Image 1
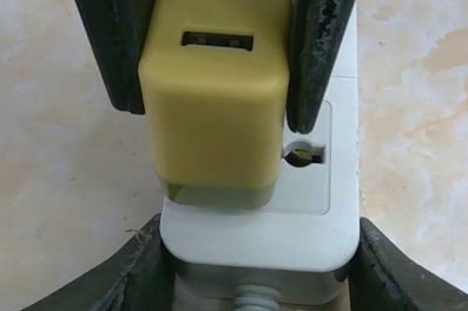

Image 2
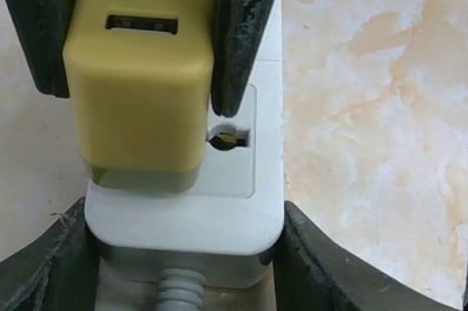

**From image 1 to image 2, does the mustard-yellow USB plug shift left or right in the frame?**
Left.

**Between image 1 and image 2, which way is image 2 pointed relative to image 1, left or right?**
Right.

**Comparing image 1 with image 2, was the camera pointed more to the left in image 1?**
Yes.

